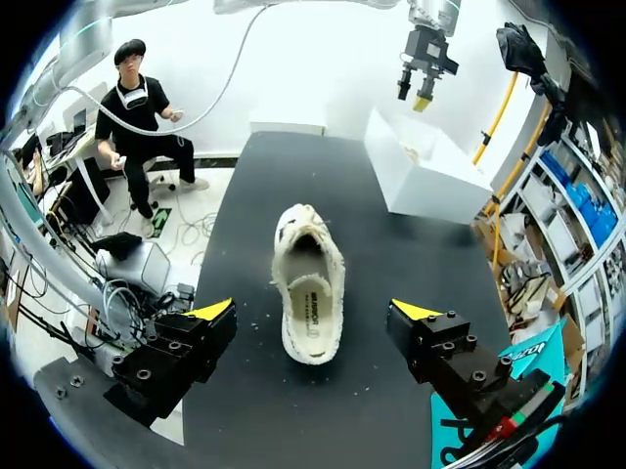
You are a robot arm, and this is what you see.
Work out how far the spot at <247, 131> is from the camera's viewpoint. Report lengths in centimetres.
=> I'd estimate 142.4 cm.
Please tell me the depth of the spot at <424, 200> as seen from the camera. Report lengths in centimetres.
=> Approximately 44.0 cm.
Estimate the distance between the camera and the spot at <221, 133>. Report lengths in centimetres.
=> It's about 141.0 cm away.
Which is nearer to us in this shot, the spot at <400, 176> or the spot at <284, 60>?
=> The spot at <400, 176> is nearer.
